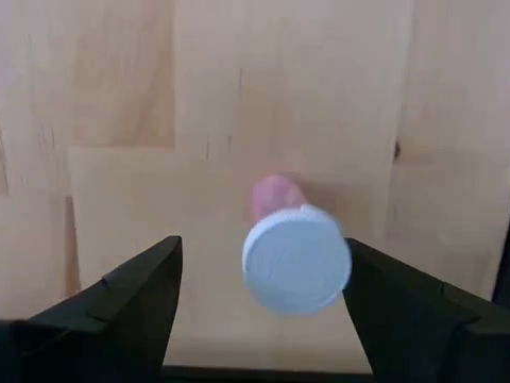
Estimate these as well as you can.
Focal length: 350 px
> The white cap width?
2.7 cm
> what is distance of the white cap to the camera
8.6 cm
